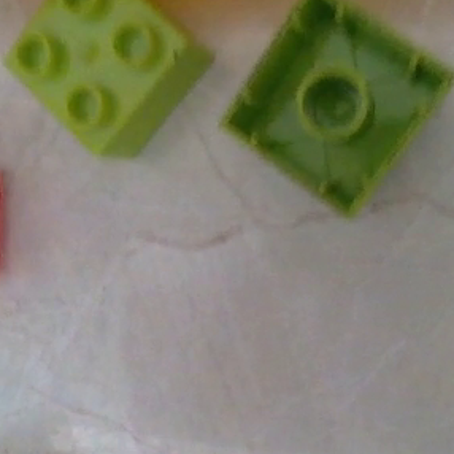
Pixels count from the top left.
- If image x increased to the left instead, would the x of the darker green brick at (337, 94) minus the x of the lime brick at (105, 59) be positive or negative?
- negative
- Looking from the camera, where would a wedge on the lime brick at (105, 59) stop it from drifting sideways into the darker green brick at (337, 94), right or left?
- right
